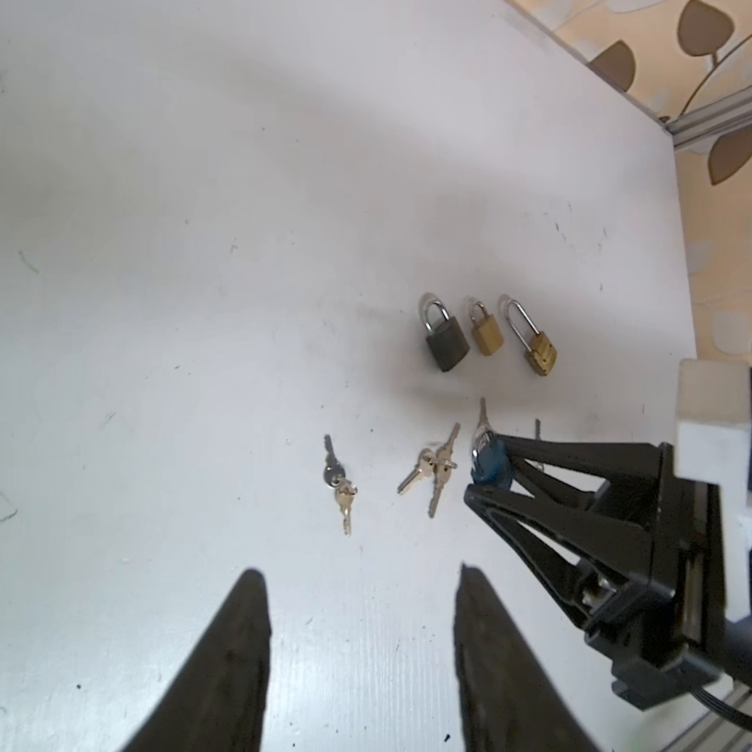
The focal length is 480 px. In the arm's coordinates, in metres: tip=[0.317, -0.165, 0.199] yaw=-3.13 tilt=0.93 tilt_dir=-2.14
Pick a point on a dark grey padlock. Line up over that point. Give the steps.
Dark grey padlock: pixel (449, 347)
Where the gripper would land: (140, 519)
Gap right in the image ~ 0.203 m
Gap up in the image ~ 0.104 m
Image right, in the arm's axes = (cos(yaw), sin(yaw)) = (cos(-3.13), sin(-3.13)) = (-1.000, -0.012)
Image up, in the arm's axes = (-sin(yaw), cos(yaw)) = (0.012, -1.000)
Move = gap right * image right + gap up * image up = 0.203 * (-1.000, -0.012) + 0.104 * (0.012, -1.000) = (-0.202, -0.106) m
Target = tip + move = (0.317, -0.165) + (-0.202, -0.106) = (0.115, -0.271) m
Length of the move = sqrt((-0.202)**2 + (-0.106)**2) = 0.228 m
Already lined up (within 0.02 m)? 0.228 >= 0.02, so no
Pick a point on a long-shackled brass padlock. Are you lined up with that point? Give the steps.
Long-shackled brass padlock: pixel (540, 353)
Where the gripper would land: (140, 519)
Gap right in the image ~ 0.316 m
Gap up in the image ~ 0.113 m
Image right, in the arm's axes = (cos(yaw), sin(yaw)) = (cos(-3.13), sin(-3.13)) = (-1.000, -0.012)
Image up, in the arm's axes = (-sin(yaw), cos(yaw)) = (0.012, -1.000)
Move = gap right * image right + gap up * image up = 0.316 * (-1.000, -0.012) + 0.113 * (0.012, -1.000) = (-0.315, -0.117) m
Target = tip + move = (0.317, -0.165) + (-0.315, -0.117) = (0.002, -0.282) m
Length of the move = sqrt((-0.315)**2 + (-0.117)**2) = 0.336 m
Lined up (within 0.02 m)? 0.336 >= 0.02, so no
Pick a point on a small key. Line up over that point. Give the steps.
Small key: pixel (346, 489)
Where the gripper would land: (140, 519)
Gap right in the image ~ 0.120 m
Gap up in the image ~ 0.010 m
Image right, in the arm's axes = (cos(yaw), sin(yaw)) = (cos(-3.13), sin(-3.13)) = (-1.000, -0.012)
Image up, in the arm's axes = (-sin(yaw), cos(yaw)) = (0.012, -1.000)
Move = gap right * image right + gap up * image up = 0.120 * (-1.000, -0.012) + 0.010 * (0.012, -1.000) = (-0.120, -0.011) m
Target = tip + move = (0.317, -0.165) + (-0.120, -0.011) = (0.197, -0.176) m
Length of the move = sqrt((-0.120)**2 + (-0.011)**2) = 0.121 m
Already lined up (within 0.02 m)? 0.121 >= 0.02, so no
